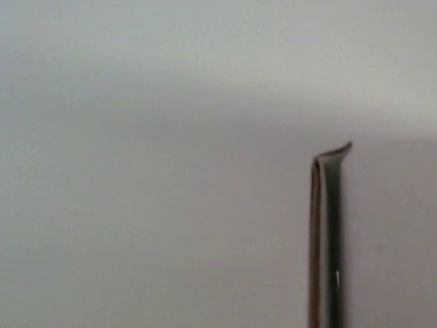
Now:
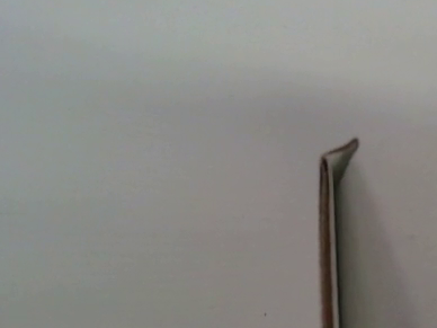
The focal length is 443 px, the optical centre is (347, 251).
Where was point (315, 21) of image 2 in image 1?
[368, 44]
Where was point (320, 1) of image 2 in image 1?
[372, 25]
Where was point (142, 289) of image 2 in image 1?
[196, 293]
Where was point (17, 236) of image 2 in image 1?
[83, 235]
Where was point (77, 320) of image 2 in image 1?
[134, 320]
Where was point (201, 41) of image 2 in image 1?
[259, 58]
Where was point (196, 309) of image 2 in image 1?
[247, 316]
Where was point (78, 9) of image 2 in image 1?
[149, 26]
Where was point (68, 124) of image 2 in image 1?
[134, 132]
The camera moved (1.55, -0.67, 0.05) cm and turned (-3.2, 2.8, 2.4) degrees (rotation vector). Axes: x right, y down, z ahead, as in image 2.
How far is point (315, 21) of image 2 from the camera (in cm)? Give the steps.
Match in image 1: (368, 44)
Lens distortion: small
With the camera's turn undone = (368, 44) rotated by (3.2, -2.8, -2.4) degrees = (337, 13)
Shift in x = 337 − 315 = 22 px
Pixels from centre = 337 − 347 = -10 px
Depth = (focal length × move right − pixels from centre × move ahead) / shift = (443 × 1.55 − (-10) × 0.05) / 22 = (686.65 − (-0.5)) / 22 = 687.15 / 22 = 31.2 cm
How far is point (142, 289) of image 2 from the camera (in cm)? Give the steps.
Match in image 1: (196, 293)
Lens distortion: small
With the camera's turn undone = (196, 293) rotated by (3.2, -2.8, -2.4) degrees = (174, 275)
Shift in x = 174 − 142 = 32 px
Pixels from centre = 174 − 347 = -173 px
Depth = (focal length × move right − pixels from centre × move ahead) / shift = (443 × 1.55 − (-173) × 0.05) / 32 = (686.65 − (-8.65)) / 32 = 695.3 / 32 = 21.7 cm
